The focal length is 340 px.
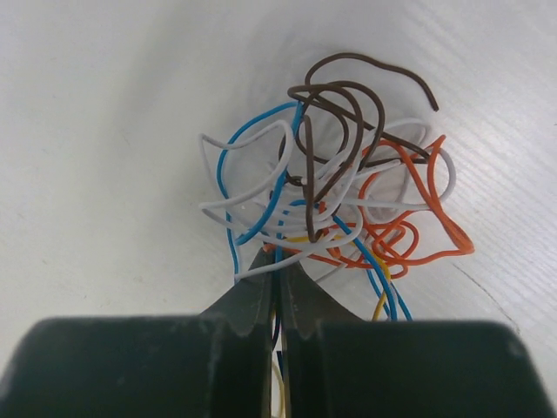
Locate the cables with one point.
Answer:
(339, 200)

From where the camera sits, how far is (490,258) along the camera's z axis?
0.14 meters

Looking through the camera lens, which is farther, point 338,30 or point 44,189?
point 44,189

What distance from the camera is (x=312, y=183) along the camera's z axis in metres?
0.12

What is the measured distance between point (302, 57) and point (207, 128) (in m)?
0.05

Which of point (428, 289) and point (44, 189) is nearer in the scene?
point (428, 289)

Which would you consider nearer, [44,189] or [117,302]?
[44,189]

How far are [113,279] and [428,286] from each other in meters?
0.17

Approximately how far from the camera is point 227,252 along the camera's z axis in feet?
0.55

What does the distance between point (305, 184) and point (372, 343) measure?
0.10 meters

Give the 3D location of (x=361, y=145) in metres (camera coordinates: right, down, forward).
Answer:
(0.030, -0.024, 0.122)

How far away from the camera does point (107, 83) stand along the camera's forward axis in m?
0.15

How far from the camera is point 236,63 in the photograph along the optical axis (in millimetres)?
132

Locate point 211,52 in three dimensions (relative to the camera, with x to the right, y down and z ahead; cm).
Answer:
(-2.7, -6.3, 13.3)

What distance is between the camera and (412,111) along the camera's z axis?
0.411 ft

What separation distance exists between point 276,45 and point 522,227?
119 mm

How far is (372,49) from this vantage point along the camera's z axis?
0.12 metres

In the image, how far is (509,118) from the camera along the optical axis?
11.9 centimetres
